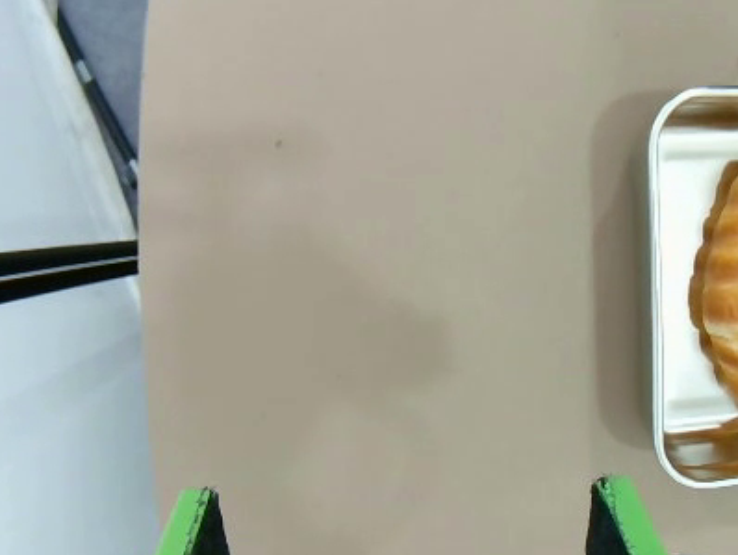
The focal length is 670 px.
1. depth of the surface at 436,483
About 13.8 inches
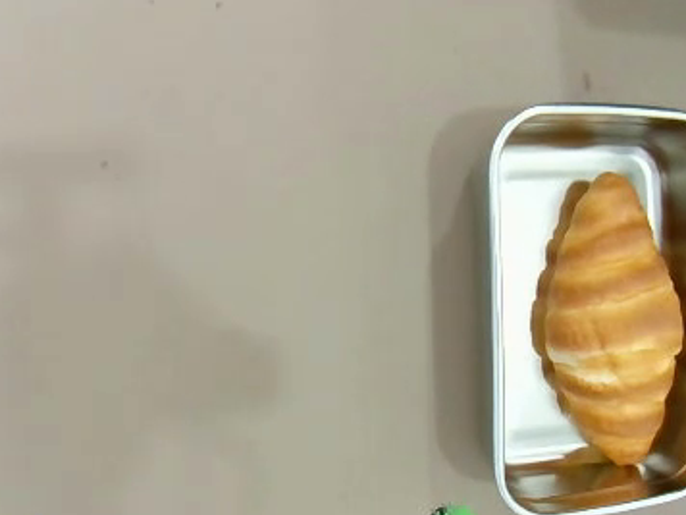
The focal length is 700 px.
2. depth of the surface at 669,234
About 13.7 inches
